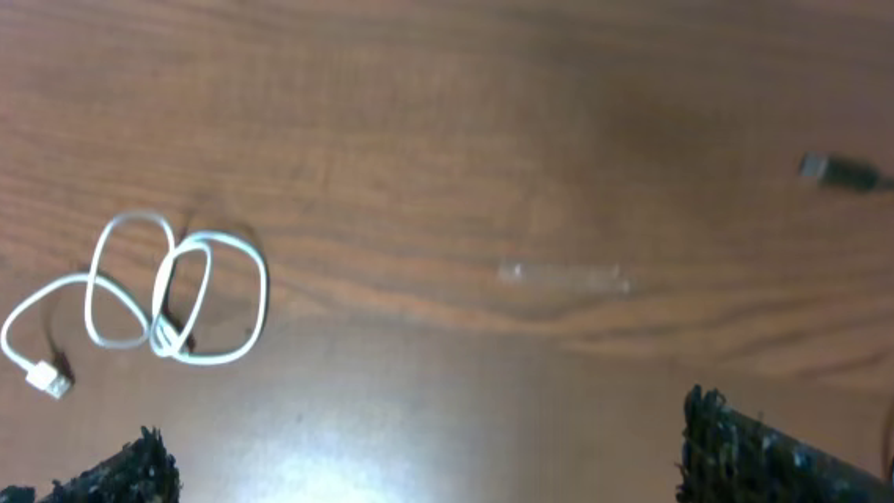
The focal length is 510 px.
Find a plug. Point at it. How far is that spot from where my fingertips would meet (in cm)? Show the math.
Where the fingertips would meet: pixel (409, 467), depth ~ 9.5 cm
Plug: pixel (46, 379), depth ~ 35.5 cm
Ahead = object depth - fingertip depth = 35.5 - 9.5 = 26.0 cm
Right of the fingertips ~ -25.6 cm
Down from the fingertips ~ 3.5 cm
Straight-line distance = sqrt(ahead**2 + right**2 + down**2) = sqrt(26.0**2 + (-25.6)**2 + 3.5**2) = 36.7 cm
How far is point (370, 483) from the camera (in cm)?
33.9
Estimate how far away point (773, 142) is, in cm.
32.5
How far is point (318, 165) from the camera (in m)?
0.360
